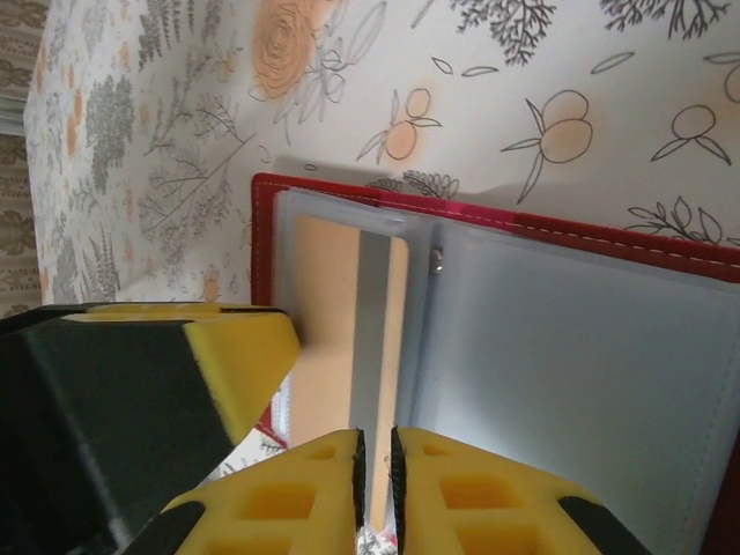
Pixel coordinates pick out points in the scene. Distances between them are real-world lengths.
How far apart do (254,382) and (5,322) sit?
75mm

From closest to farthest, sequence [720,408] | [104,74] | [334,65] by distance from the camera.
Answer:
[720,408] < [334,65] < [104,74]

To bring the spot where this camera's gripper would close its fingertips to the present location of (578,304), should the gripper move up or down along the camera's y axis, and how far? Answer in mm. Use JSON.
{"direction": "up", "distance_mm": 30}

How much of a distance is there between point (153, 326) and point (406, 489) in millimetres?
74

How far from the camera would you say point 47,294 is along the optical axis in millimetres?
578

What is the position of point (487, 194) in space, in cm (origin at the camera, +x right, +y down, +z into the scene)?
(2.8, -2.0, 10.9)

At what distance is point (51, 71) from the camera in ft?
1.568

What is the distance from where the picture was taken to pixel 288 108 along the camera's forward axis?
6.58 inches

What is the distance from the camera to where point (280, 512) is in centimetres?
7.2

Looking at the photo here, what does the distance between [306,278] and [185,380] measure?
4.8 cm

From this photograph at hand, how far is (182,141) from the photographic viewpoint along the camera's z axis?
0.783 ft

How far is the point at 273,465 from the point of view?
0.074 m

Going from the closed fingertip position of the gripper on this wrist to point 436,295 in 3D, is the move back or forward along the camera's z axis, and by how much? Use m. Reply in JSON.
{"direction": "forward", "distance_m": 0.022}

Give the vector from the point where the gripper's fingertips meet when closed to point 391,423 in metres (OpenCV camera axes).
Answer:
(0.004, 0.004, 0.028)

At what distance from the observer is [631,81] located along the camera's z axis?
0.085 metres

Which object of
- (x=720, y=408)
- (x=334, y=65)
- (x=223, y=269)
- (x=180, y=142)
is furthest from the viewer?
(x=180, y=142)

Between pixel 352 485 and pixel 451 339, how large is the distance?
5.0 centimetres

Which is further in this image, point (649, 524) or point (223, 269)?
point (223, 269)

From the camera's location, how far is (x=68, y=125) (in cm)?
43.2

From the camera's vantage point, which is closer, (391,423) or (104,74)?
(391,423)

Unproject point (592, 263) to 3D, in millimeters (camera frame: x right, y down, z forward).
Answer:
(43, -3, 89)

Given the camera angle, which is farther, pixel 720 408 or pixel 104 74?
pixel 104 74

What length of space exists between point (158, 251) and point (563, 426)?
25.1 cm

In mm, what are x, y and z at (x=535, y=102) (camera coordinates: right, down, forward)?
(36, -39, 99)

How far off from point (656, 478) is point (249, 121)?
0.180m

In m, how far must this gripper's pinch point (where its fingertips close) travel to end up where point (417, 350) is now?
0.033

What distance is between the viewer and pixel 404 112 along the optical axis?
12.7 cm
